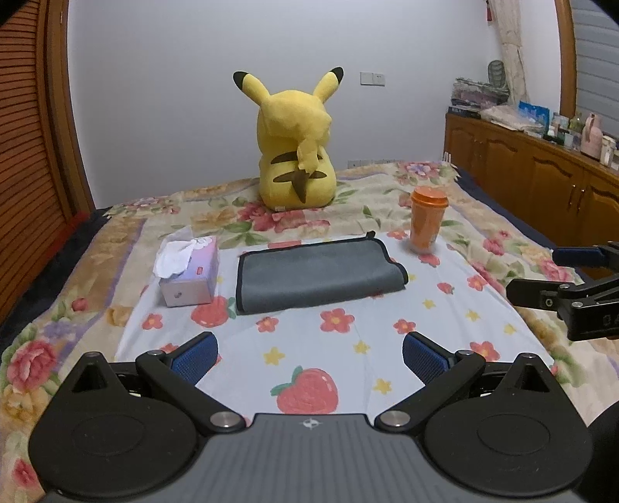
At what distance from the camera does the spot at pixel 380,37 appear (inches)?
53.6 in.
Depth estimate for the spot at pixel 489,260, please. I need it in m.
0.594 m.
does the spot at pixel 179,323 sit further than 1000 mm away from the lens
No.
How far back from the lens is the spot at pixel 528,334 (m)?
0.379 m.
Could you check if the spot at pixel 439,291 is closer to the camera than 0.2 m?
No.
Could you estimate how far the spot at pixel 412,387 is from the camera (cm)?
33.5 cm.
